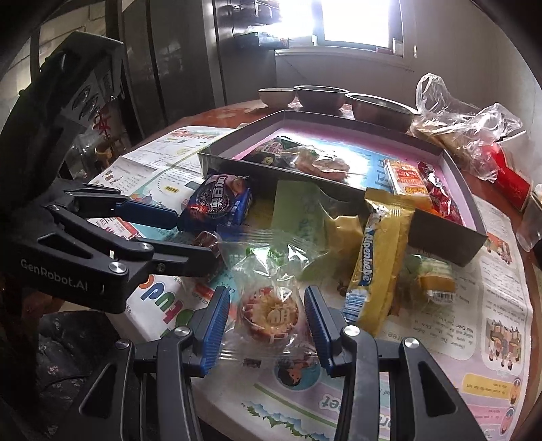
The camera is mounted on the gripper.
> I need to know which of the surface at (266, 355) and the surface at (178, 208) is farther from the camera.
the surface at (178, 208)
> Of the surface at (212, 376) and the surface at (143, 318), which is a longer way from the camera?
the surface at (143, 318)
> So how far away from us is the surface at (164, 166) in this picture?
290 millimetres
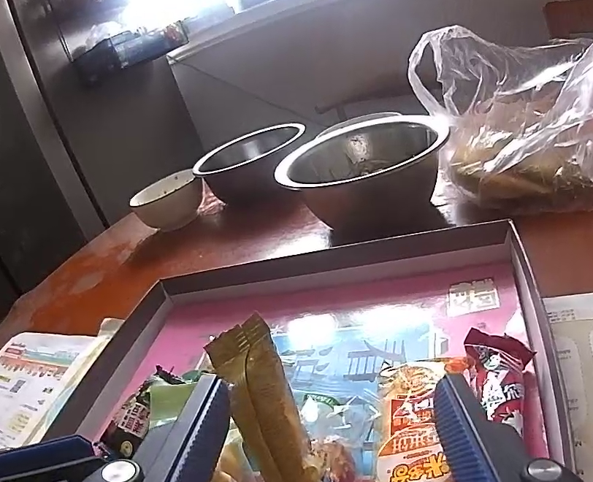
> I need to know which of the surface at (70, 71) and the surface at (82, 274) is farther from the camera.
the surface at (70, 71)
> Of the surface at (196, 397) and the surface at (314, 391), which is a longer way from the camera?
the surface at (314, 391)
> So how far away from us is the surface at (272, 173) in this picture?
573 millimetres
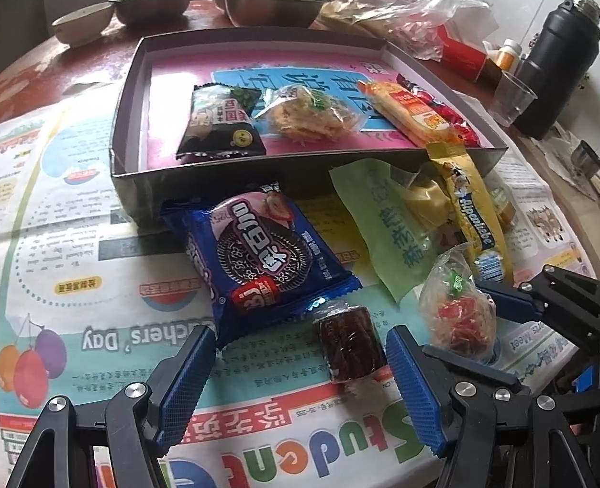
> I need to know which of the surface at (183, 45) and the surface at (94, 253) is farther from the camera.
the surface at (183, 45)
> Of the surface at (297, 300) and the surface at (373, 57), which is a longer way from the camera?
the surface at (373, 57)
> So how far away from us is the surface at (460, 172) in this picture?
161 millimetres
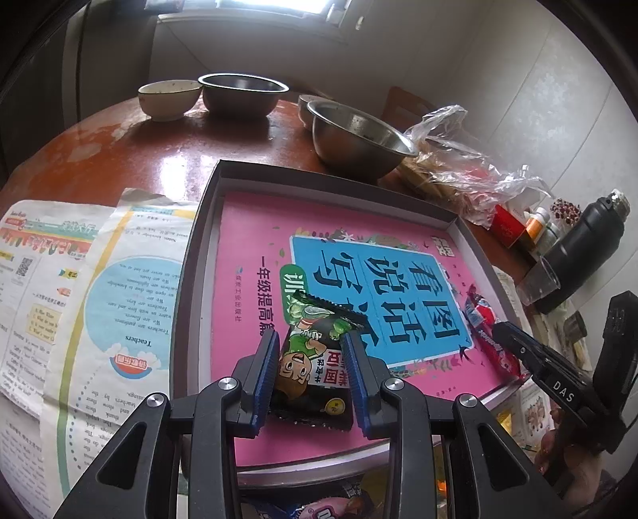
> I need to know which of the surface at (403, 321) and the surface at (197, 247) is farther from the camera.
the surface at (403, 321)
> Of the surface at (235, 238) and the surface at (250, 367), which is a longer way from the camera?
the surface at (235, 238)
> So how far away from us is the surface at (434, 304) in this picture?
211 millimetres
